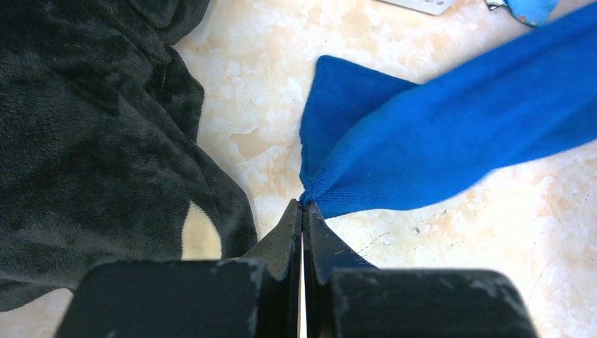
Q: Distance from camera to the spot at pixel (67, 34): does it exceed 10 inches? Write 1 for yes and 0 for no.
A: 0
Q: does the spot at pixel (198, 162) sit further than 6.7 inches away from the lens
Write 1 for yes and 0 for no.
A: 1
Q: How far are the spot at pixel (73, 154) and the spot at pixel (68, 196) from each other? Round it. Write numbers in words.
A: One inch.
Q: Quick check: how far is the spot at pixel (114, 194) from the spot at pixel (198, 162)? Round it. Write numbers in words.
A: Three inches.
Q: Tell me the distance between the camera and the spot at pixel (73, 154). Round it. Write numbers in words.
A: Six inches.
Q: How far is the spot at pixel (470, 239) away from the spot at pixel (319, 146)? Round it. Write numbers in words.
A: Eight inches.
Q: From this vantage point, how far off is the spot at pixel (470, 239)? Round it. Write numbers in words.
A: Fourteen inches.
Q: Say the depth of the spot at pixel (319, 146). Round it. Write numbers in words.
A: Twelve inches.
